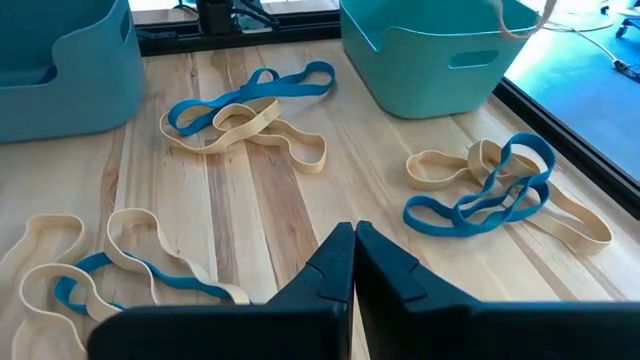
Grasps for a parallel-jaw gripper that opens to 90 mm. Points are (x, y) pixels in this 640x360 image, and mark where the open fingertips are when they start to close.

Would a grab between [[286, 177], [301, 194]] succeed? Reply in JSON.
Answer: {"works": false, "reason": "misses"}

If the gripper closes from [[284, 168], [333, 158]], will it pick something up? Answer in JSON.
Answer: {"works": true}

